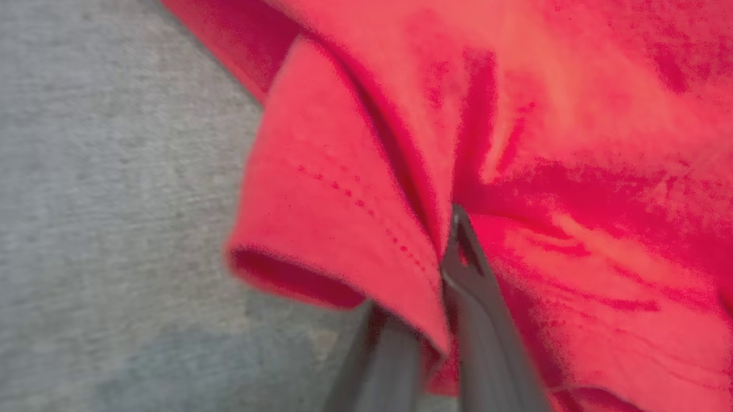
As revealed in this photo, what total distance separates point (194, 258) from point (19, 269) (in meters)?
0.031

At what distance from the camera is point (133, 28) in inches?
3.98

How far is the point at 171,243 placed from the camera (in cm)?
9.0

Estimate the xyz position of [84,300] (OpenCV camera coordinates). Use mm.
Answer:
(-55, 18, 84)

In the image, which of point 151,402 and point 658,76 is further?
point 658,76

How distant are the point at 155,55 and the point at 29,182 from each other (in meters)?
0.038

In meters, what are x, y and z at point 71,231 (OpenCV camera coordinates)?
(-0.059, 0.005, 0.087)

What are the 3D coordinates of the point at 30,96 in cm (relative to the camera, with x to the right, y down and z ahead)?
(-7.2, -2.4, 9.2)

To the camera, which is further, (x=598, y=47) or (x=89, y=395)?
(x=598, y=47)

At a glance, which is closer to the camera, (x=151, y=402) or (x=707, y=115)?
(x=151, y=402)

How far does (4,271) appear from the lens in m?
0.083

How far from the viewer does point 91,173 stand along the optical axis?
0.297ft

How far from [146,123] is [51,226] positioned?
2.8 centimetres

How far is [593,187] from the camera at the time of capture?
0.105 m

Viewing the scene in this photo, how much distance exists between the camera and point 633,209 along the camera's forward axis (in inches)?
4.23

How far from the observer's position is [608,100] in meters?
0.107

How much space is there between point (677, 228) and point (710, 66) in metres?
0.050

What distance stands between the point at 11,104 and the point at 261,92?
0.051 metres

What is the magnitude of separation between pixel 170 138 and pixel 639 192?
126mm

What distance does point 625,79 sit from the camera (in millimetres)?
109

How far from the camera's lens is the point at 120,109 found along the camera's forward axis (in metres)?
0.095
